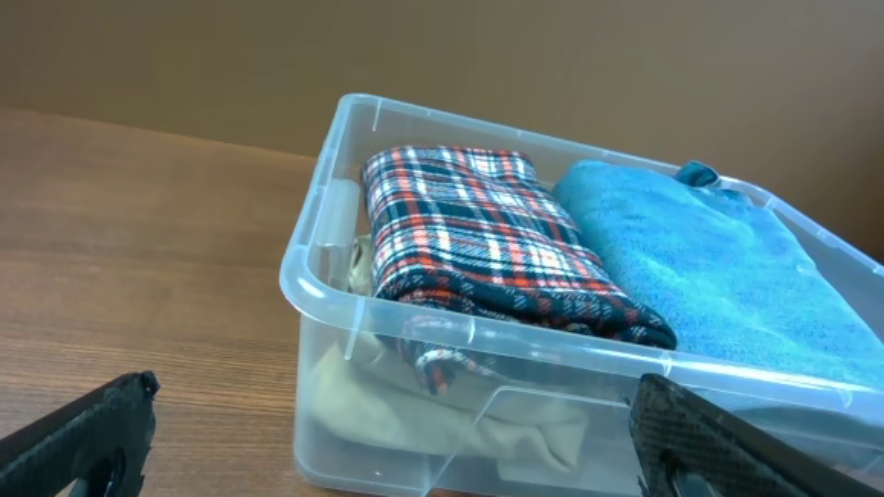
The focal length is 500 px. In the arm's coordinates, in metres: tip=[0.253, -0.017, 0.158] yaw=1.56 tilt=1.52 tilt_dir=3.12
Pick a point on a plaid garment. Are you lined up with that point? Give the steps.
Plaid garment: pixel (481, 255)
Where the gripper would land if lowered vertically: below the image
Error right in the image ≈ 0.057 m
Error up in the image ≈ 0.149 m
Image right, in the arm's axes = (cos(yaw), sin(yaw)) = (cos(1.56), sin(1.56)) = (0.011, 1.000)
Image up, in the arm's axes = (-sin(yaw), cos(yaw)) = (-1.000, 0.011)
Move = error right · image right + error up · image up = 0.057 · (0.011, 1.000) + 0.149 · (-1.000, 0.011) = (-0.148, 0.059) m
New position = tip + move = (0.253, -0.017) + (-0.148, 0.059) = (0.105, 0.042) m
Length of the move = √((-0.148)² + 0.059²) = 0.159 m
Lined up (within 0.02 m)? 0.159 ≥ 0.02, so no
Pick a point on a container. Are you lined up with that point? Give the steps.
Container: pixel (383, 445)
Where the gripper would land if lowered vertically: below the image
Error right in the image ≈ 0.027 m
Error up in the image ≈ 0.094 m
Image right, in the arm's axes = (cos(yaw), sin(yaw)) = (cos(1.56), sin(1.56)) = (0.011, 1.000)
Image up, in the arm's axes = (-sin(yaw), cos(yaw)) = (-1.000, 0.011)
Move = error right · image right + error up · image up = 0.027 · (0.011, 1.000) + 0.094 · (-1.000, 0.011) = (-0.094, 0.028) m
New position = tip + move = (0.253, -0.017) + (-0.094, 0.028) = (0.159, 0.011) m
Length of the move = √((-0.094)² + 0.028²) = 0.098 m
Lined up (within 0.02 m)? 0.098 ≥ 0.02, so no
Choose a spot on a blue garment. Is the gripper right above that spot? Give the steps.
Blue garment: pixel (698, 252)
Where the gripper would land if lowered vertically: below the image
Error right in the image ≈ 0.216 m
Error up in the image ≈ 0.206 m
Image right, in the arm's axes = (cos(yaw), sin(yaw)) = (cos(1.56), sin(1.56)) = (0.011, 1.000)
Image up, in the arm's axes = (-sin(yaw), cos(yaw)) = (-1.000, 0.011)
Move = error right · image right + error up · image up = 0.216 · (0.011, 1.000) + 0.206 · (-1.000, 0.011) = (-0.204, 0.218) m
New position = tip + move = (0.253, -0.017) + (-0.204, 0.218) = (0.049, 0.201) m
Length of the move = √((-0.204)² + 0.218²) = 0.299 m
Lined up (within 0.02 m)? 0.299 ≥ 0.02, so no
